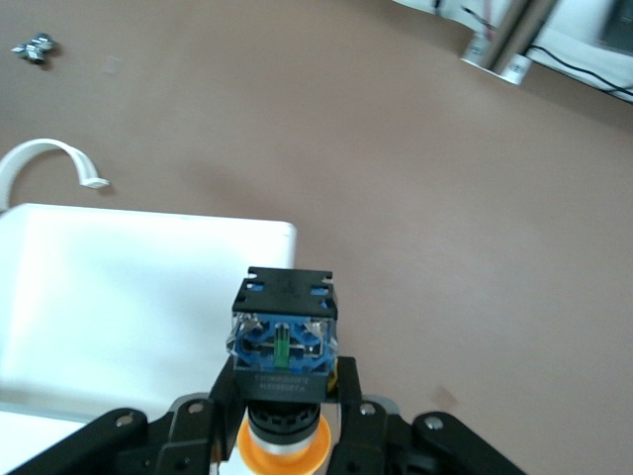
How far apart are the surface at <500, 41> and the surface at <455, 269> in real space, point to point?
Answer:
~0.303 m.
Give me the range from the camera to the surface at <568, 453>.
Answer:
~0.461 m.
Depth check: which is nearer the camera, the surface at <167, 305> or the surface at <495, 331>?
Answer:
The surface at <167, 305>.
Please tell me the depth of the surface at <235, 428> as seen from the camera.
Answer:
~0.139 m.
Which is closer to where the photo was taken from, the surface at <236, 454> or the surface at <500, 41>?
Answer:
The surface at <236, 454>.
